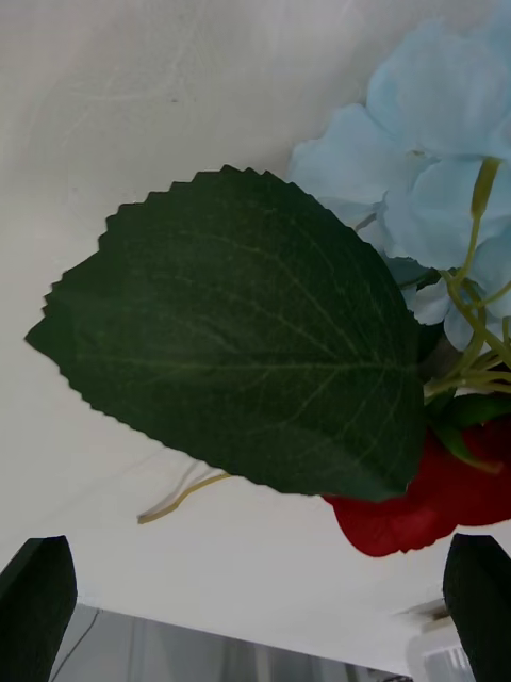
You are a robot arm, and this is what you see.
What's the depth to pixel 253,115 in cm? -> 12.1 centimetres
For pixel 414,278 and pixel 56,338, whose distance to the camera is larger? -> pixel 414,278
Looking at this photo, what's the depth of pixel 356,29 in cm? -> 11.0 centimetres
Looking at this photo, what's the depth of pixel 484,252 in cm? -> 11.2 centimetres
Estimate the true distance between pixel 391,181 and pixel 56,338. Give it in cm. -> 10.7 centimetres
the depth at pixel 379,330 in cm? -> 10.8 centimetres
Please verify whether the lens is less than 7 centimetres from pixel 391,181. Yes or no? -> no
